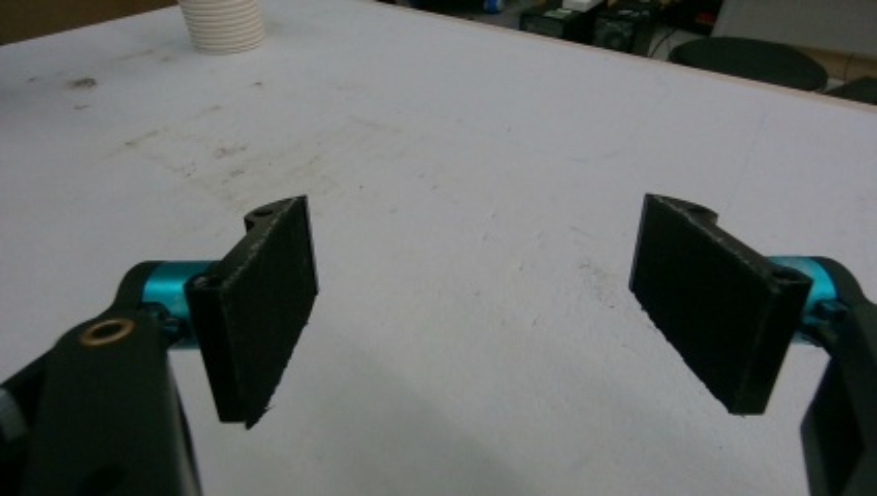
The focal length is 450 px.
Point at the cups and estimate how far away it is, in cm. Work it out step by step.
Position in the image: (222, 25)
Opposite edges: (189, 27), (263, 27)
Size in the image = 263 - 189 = 74 px
Real size ~ 6.9 cm
Depth = focal length * real size / size in the image = 450 * 6.9 / 74 = 42.0 cm
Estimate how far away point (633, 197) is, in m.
0.261
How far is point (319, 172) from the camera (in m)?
0.284
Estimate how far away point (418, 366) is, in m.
0.179
